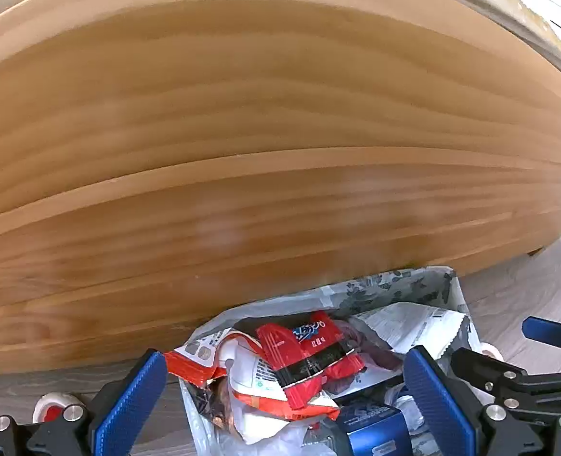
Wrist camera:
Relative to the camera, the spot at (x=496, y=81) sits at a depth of 10.5 cm.
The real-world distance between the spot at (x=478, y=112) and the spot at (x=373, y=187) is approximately 7.4 cm.
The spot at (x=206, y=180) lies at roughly 12.0 cm from the camera.
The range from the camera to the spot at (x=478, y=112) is 12.1 cm.
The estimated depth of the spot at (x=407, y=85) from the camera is 10.3 cm.
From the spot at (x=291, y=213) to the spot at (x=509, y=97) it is 14.1 cm.
